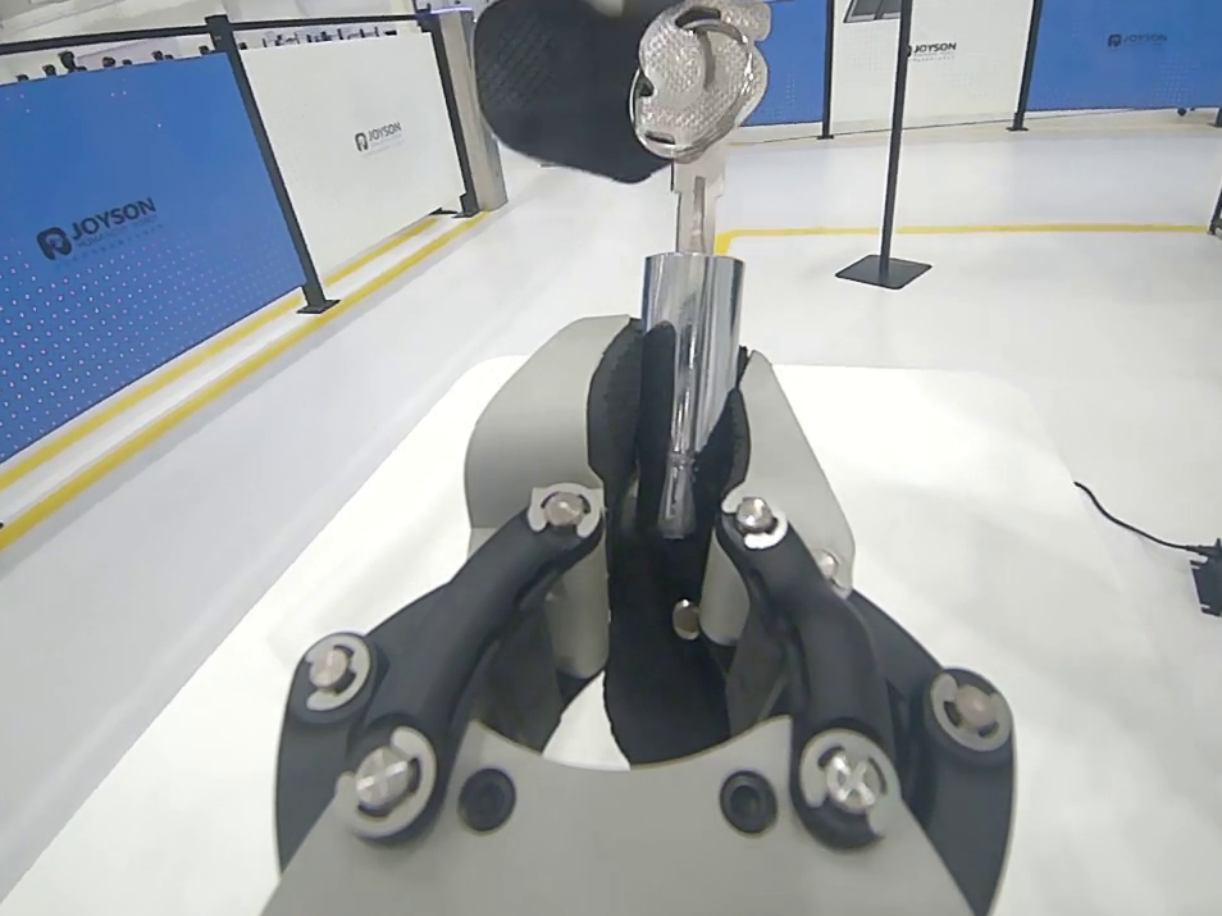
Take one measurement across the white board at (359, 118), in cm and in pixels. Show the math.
True size ≈ 94.0 cm
Opposite edges: (334, 42), (397, 231)
Apparent size = √((397 − 334)² + (231 − 42)²) = 199 px
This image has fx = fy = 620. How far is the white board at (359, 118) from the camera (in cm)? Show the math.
Distance = focal length × true size / apparent size = 620 × 94.0 / 199 = 292.9 cm
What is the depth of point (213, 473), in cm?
170.8
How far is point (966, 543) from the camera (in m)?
0.433
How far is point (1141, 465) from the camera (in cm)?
136.8
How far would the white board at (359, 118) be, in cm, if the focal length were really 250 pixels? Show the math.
Distance = focal length × true size / apparent size = 250 × 94.0 / 199 = 118.1 cm
